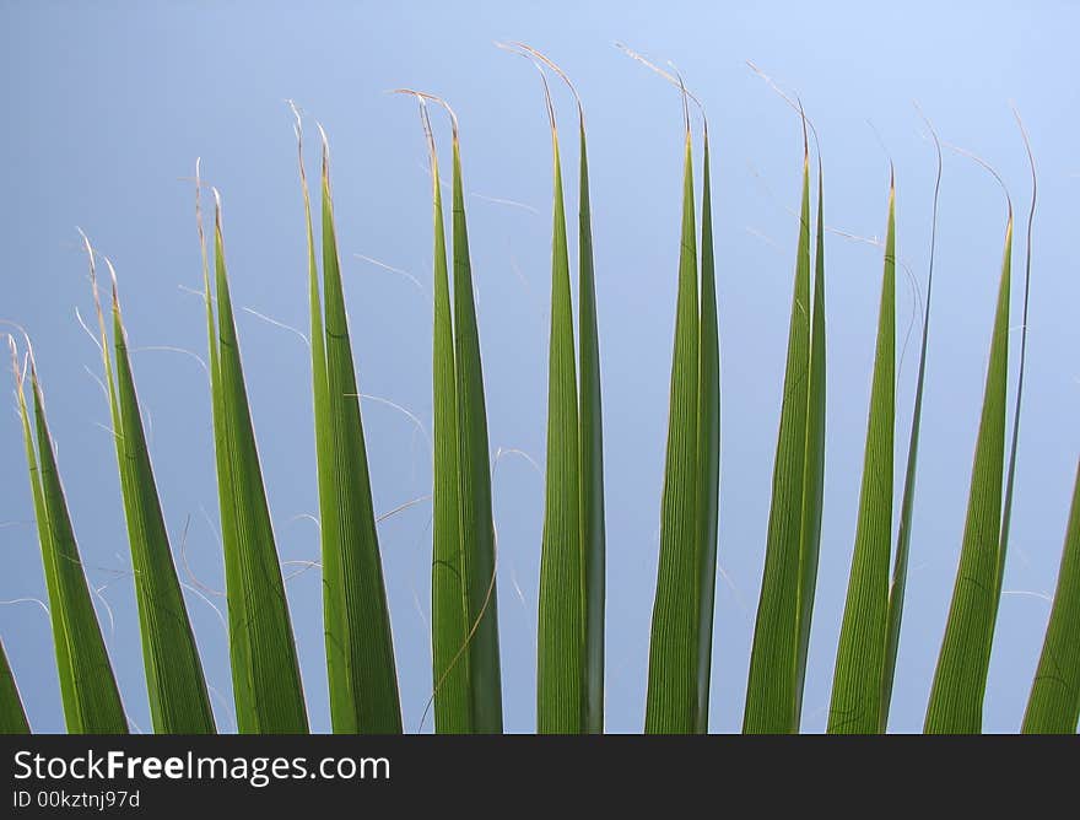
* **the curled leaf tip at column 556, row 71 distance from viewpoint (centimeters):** 94.0
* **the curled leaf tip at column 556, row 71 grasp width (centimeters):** 0.4
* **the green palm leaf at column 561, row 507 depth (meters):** 0.918
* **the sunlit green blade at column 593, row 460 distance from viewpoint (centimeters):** 92.0
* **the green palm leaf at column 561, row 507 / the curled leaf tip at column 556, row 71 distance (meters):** 0.275
